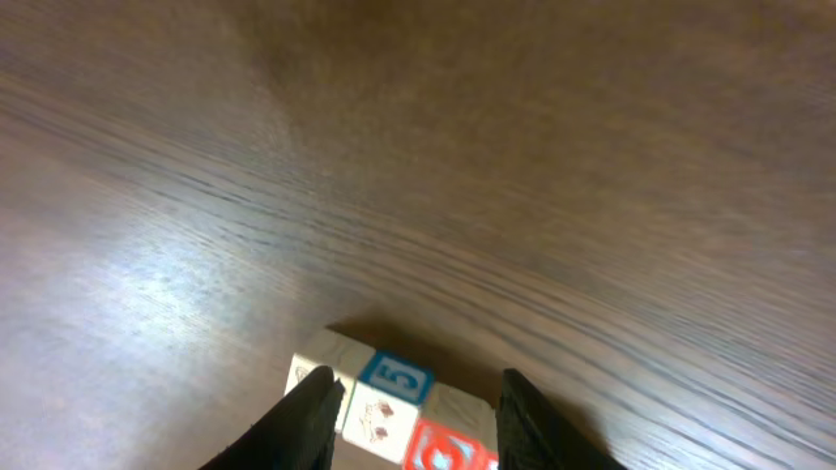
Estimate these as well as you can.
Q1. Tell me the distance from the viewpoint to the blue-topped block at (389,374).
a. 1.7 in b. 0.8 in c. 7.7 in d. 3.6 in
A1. c.

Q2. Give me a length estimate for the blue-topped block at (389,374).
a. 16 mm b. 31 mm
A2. b.

